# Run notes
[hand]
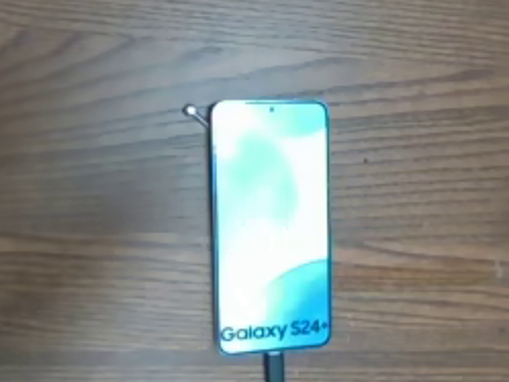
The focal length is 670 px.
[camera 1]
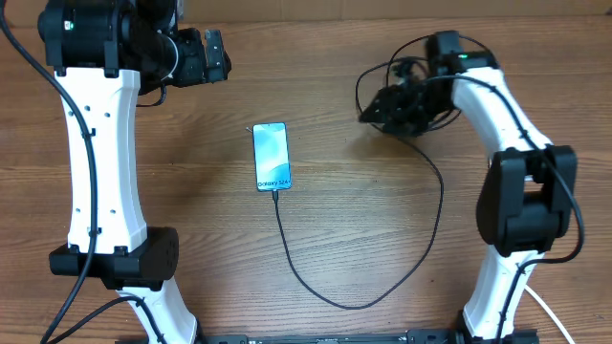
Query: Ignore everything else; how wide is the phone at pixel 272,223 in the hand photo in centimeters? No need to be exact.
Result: Roughly 7 centimeters.
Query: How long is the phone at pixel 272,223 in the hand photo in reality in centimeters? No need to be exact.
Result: Roughly 16 centimeters.
